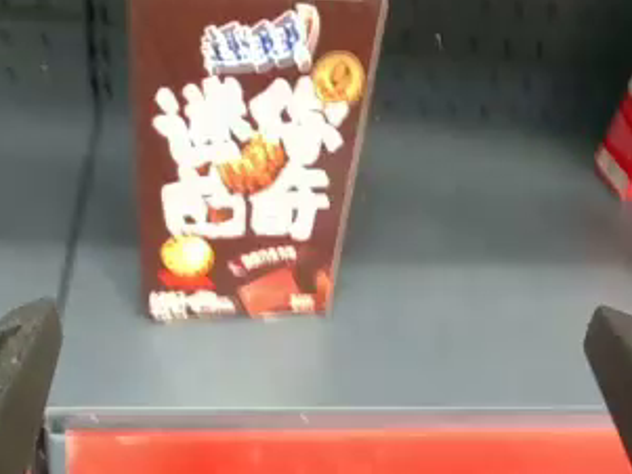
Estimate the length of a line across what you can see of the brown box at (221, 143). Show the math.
Actual size ≈ 8.6 cm
Opposite edges: (135, 143), (360, 143)
Size in pixels = 360 - 135 = 225 px
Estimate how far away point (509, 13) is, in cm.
45.0
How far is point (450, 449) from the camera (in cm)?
28.9
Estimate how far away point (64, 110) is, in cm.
45.1
